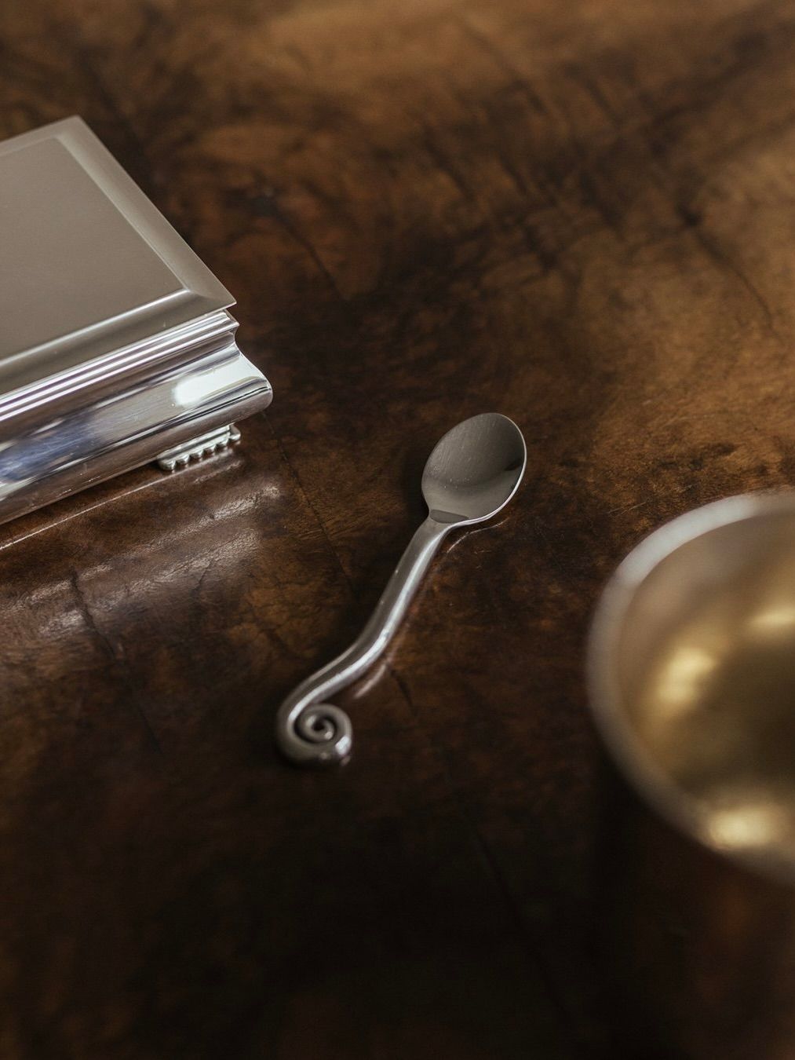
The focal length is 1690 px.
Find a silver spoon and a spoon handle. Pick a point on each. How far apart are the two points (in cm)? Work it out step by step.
Silver spoon: pixel (450, 505), depth ≈ 39.3 cm
Spoon handle: pixel (308, 703), depth ≈ 35.5 cm
Difference across the image ≈ 5.2 cm
Depth difference = 39.3 − 35.5 = 3.8 cm
Total distance = √(difference across the image² + depth difference²) = √(5.2² + 3.8²) = 6.4 cm
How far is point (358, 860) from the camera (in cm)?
33.8
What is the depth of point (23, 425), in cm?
37.4
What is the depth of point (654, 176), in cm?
48.1
